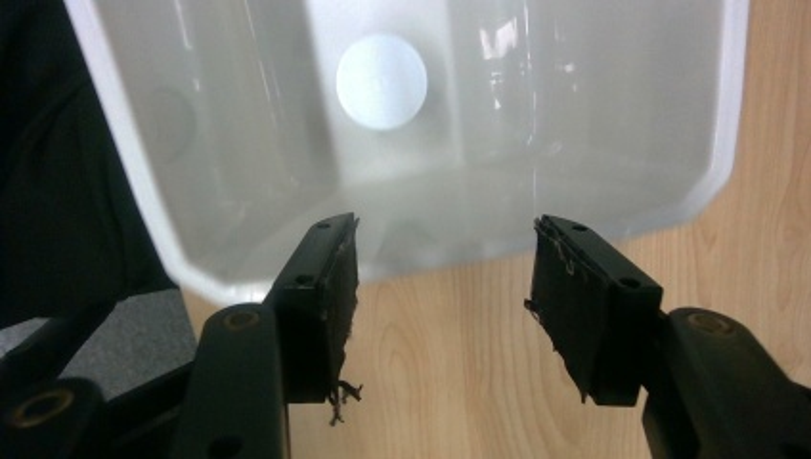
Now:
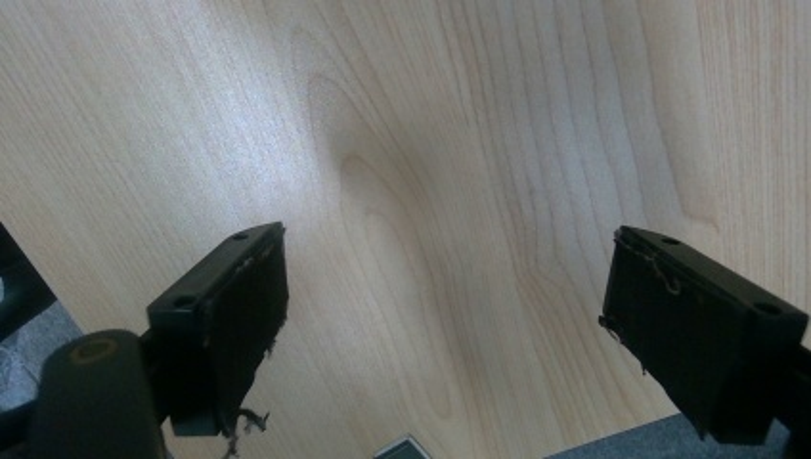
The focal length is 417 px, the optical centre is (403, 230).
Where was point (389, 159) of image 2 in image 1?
[411, 329]
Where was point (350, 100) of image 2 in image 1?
[398, 298]
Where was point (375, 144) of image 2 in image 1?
[406, 321]
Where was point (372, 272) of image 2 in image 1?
[387, 384]
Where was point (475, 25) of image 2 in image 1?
[469, 276]
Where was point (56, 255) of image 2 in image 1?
hidden
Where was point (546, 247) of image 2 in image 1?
[484, 386]
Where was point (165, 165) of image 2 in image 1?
hidden
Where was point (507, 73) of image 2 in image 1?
[481, 299]
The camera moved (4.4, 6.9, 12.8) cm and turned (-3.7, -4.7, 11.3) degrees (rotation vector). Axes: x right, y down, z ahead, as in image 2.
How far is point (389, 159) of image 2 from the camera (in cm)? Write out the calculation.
Same point in image 1: (411, 329)
Lens distortion: small
Without the rotation = (411, 329) rotated by (3.7, 4.7, -11.3) degrees = (461, 295)
Parallax in y = 295 - 159 = 136 px
Pixels from centre = 295 - 230 = 65 px
Depth = (focal length × move down - pixels from centre × move ahead) / parallax = (417 × 6.9 - 65 × 12.8) / 136 = (2877.3 - 832) / 136 = 2045.3 / 136 = 15.0 cm
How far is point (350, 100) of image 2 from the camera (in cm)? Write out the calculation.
Same point in image 1: (398, 298)
Lens distortion: small
Without the rotation = (398, 298) rotated by (3.7, 4.7, -11.3) degrees = (443, 267)
Parallax in y = 267 - 100 = 167 px
Pixels from centre = 267 - 230 = 37 px
Depth = (focal length × move down - pixels from centre × move ahead) / parallax = (417 × 6.9 - 37 × 12.8) / 167 = (2877.3 - 473.6) / 167 = 2403.7 / 167 = 14.4 cm
